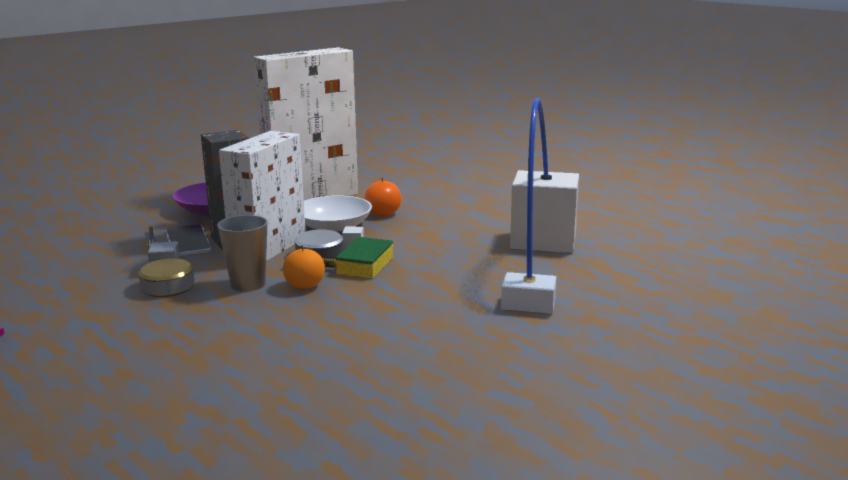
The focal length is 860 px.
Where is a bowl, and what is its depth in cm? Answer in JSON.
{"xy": [335, 212], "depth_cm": 171.4}
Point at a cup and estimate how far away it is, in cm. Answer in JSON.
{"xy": [245, 250], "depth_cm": 135.3}
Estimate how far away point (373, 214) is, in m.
1.733
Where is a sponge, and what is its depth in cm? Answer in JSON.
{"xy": [364, 257], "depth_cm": 143.1}
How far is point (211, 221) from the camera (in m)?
1.589
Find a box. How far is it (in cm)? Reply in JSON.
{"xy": [314, 113], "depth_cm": 174.0}
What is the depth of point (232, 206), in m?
1.468
